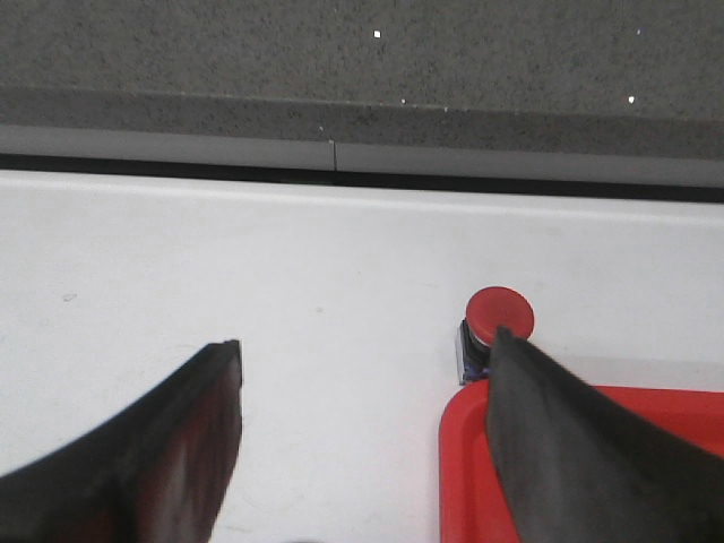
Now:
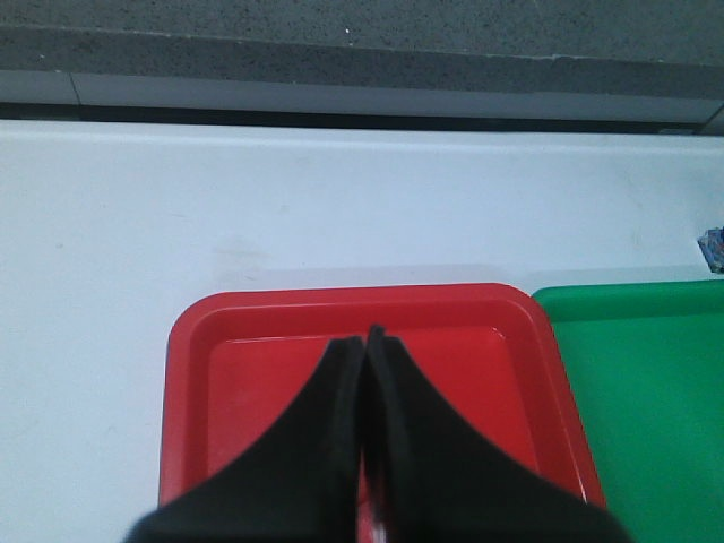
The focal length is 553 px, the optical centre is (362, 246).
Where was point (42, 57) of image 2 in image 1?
[321, 128]
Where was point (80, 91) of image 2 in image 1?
[339, 158]
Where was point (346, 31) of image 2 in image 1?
[631, 99]
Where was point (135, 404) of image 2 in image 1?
[399, 491]
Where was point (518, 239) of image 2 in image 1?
out of view
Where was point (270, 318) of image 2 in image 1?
hidden
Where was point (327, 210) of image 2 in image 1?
[587, 291]
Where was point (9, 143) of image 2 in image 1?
[275, 205]
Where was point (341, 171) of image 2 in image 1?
[599, 246]
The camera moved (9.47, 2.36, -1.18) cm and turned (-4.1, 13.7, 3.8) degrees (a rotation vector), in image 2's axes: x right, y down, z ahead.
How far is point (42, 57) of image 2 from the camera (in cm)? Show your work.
In image 1: (321, 128)
Lens distortion: small
Without the rotation = (321, 128) rotated by (4.1, -13.7, -3.8) degrees = (171, 86)
Disparity in x = 171 − 42 = 129 px
Pixels from centre = 171 − 362 = -191 px
Depth = (focal length × move right − pixels from centre × move ahead) / disparity = (553 × 9.47 − (-191) × (-1.18)) / 129 = (5236.91 − 225.38) / 129 = 5011.53 / 129 = 38.8 cm
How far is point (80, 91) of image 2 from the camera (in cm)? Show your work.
In image 1: (339, 158)
Lens distortion: small
Without the rotation = (339, 158) rotated by (4.1, -13.7, -3.8) degrees = (194, 119)
Disparity in x = 194 − 80 = 114 px
Pixels from centre = 194 − 362 = -168 px
Depth = (focal length × move right − pixels from centre × move ahead) / disparity = (553 × 9.47 − (-168) × (-1.18)) / 114 = (5236.91 − 198.24) / 114 = 5038.67 / 114 = 44.2 cm
